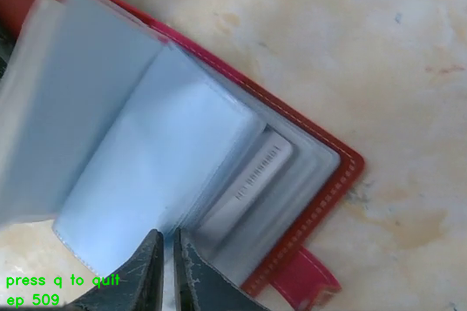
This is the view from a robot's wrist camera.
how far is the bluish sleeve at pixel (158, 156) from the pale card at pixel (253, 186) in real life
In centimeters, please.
3.8

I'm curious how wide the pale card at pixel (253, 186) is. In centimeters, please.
1.1

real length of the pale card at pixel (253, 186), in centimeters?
5.0

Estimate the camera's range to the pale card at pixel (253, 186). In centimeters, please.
14.1

